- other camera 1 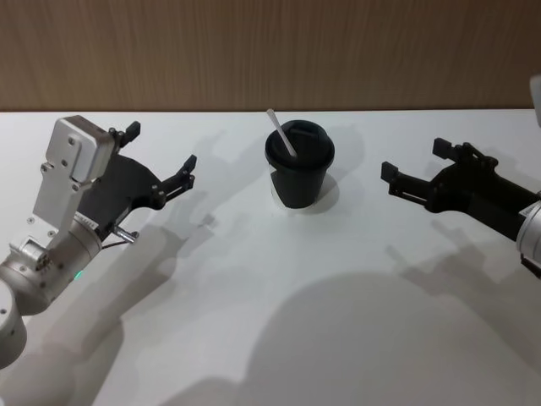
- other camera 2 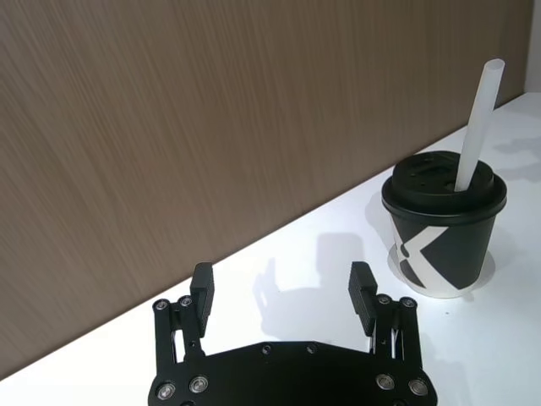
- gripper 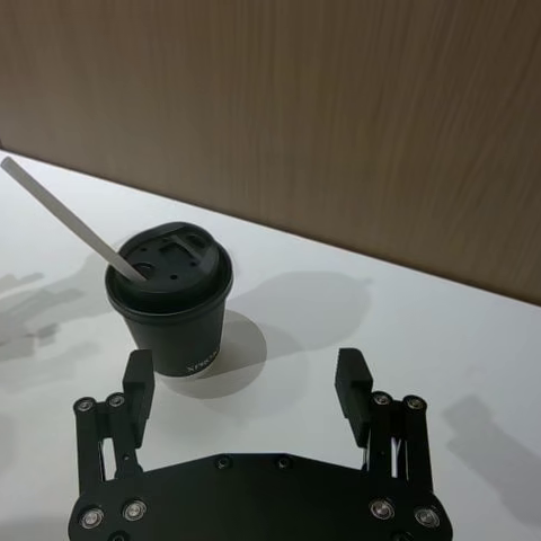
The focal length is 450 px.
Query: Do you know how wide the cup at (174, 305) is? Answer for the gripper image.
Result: 8.0 cm
